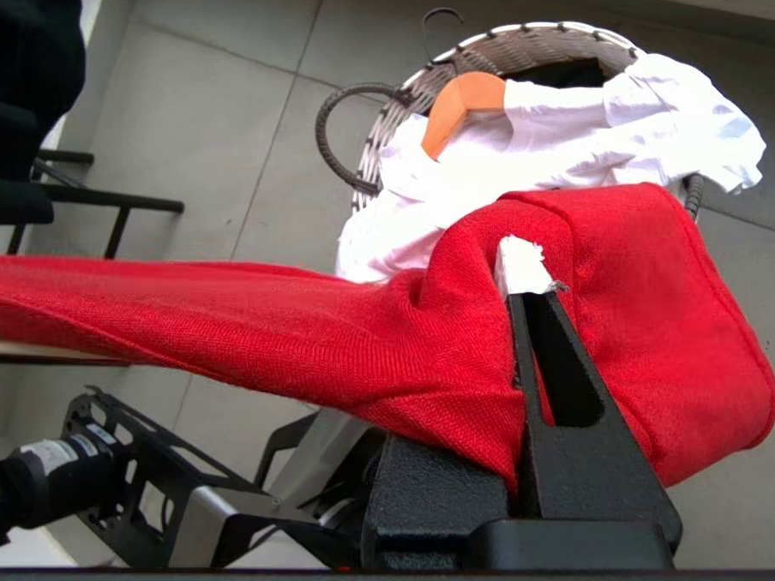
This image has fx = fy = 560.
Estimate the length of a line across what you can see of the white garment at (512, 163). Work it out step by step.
Actual size ≈ 39.6 cm
Edges: (373, 199), (736, 107)
Apparent size = √((736 − 373)² + (199 − 107)²) = 374 px
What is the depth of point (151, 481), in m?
0.621
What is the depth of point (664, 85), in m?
0.501
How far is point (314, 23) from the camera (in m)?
1.162
